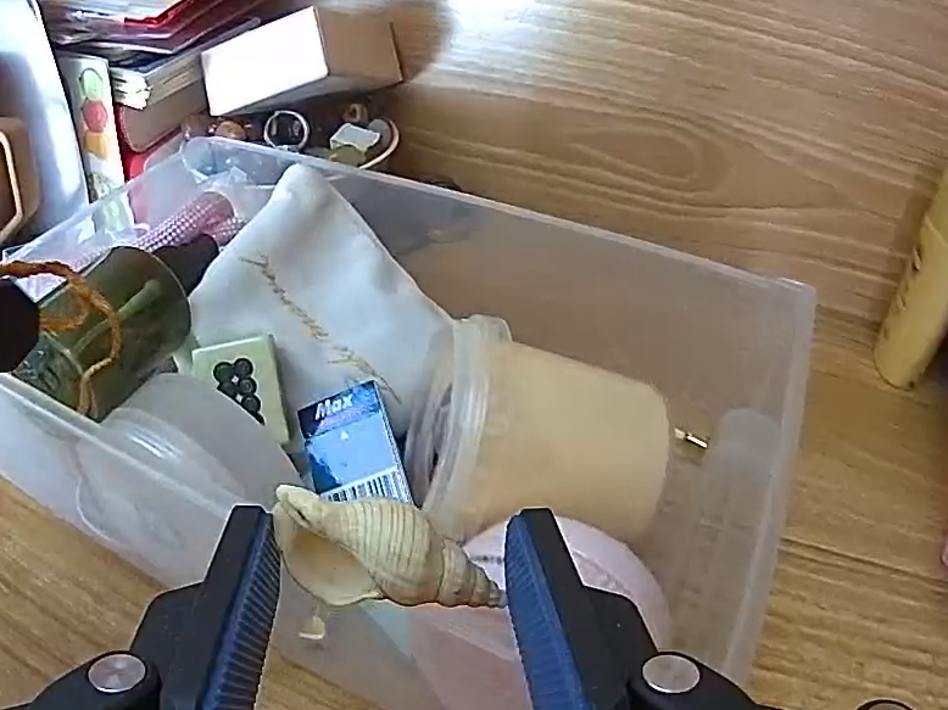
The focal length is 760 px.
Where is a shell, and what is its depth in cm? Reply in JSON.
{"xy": [352, 551], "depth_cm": 11.6}
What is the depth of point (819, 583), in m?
0.22
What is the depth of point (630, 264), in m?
0.25
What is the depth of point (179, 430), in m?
0.19
